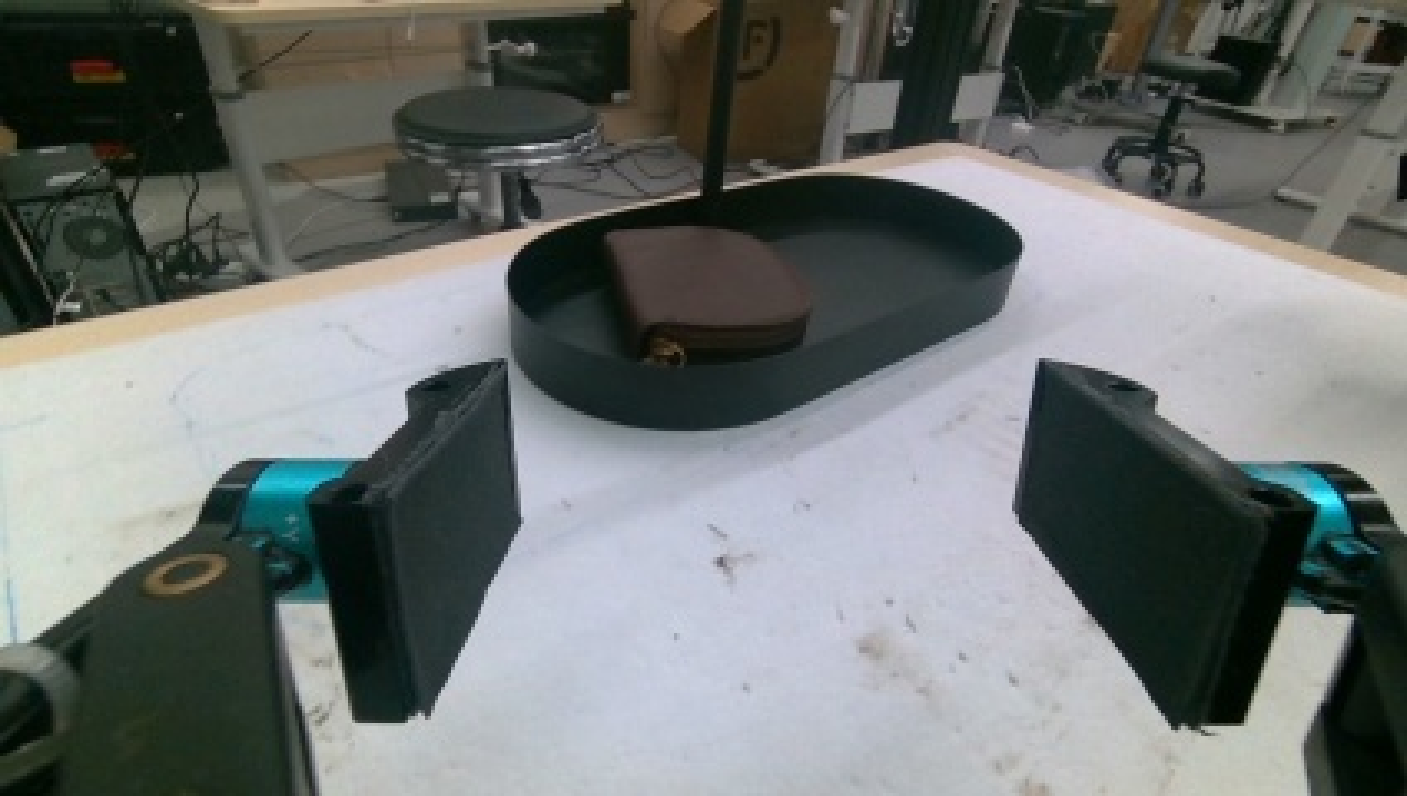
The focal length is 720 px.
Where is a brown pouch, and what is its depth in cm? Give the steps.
Pixel: (715, 296)
Edge pixels: (619, 299), (804, 283)
Size in pixels = sqrt((804 - 619)**2 + (299 - 283)**2) = 186 px
True size ~ 8.5 cm
Distance = focal length * true size / size in pixels = 720 * 8.5 / 186 = 32.9 cm
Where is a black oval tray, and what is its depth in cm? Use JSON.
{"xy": [907, 257], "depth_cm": 44.5}
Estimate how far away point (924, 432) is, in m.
0.292
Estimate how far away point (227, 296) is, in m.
0.349
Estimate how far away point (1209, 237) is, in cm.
53.1
